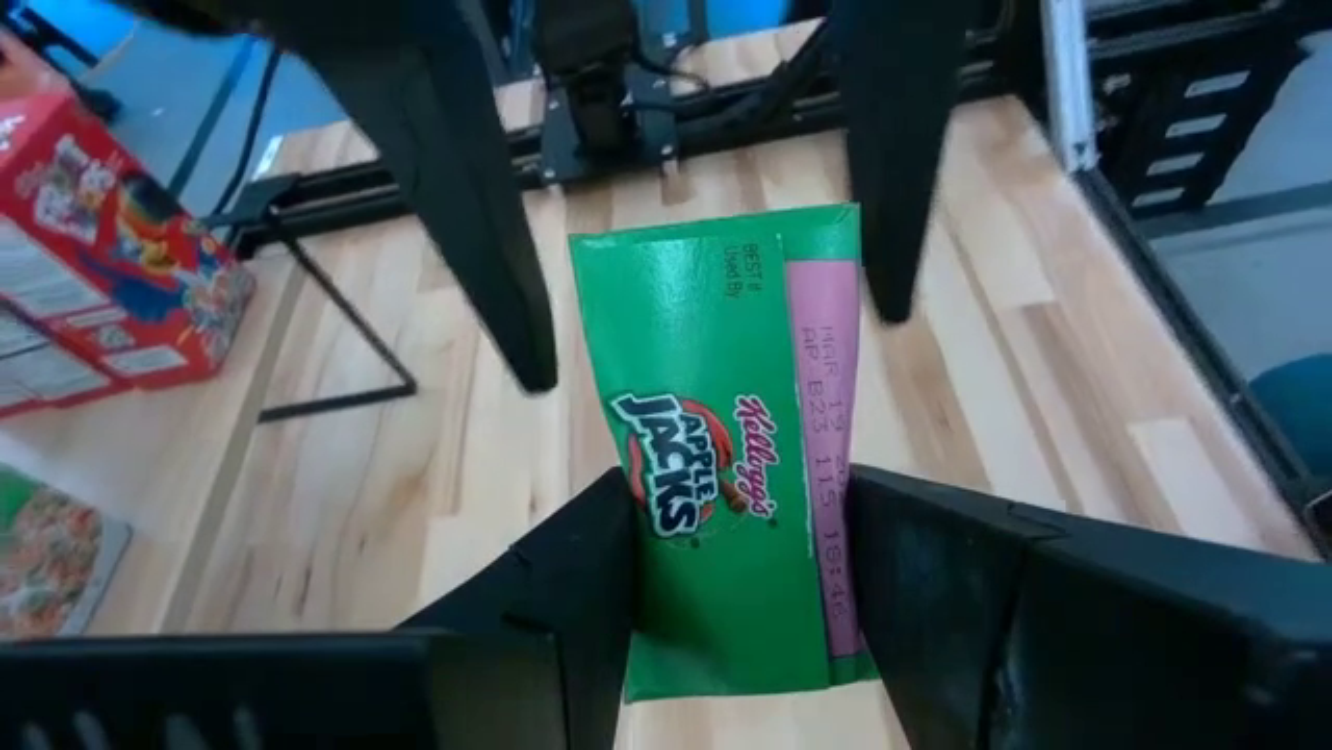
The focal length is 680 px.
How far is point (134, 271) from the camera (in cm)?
30.2
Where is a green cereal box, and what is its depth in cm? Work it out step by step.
Pixel: (719, 301)
Opposite edges: (713, 221), (770, 693)
Span in the image = √((770 - 713)² + (693 - 221)²) = 475 px
Actual span ≈ 6.8 cm
Distance from the camera = focal length · actual span / span in the image = 680 · 6.8 / 475 = 9.7 cm
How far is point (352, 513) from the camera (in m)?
0.461
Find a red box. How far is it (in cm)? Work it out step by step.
Pixel: (117, 271)
Opposite edges: (28, 315), (158, 186)
Span in the image = √((158 - 28)² + (315 - 186)²) = 183 px
Actual span ≈ 7.9 cm
Distance from the camera = focal length · actual span / span in the image = 680 · 7.9 / 183 = 29.4 cm
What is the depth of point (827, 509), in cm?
9.6
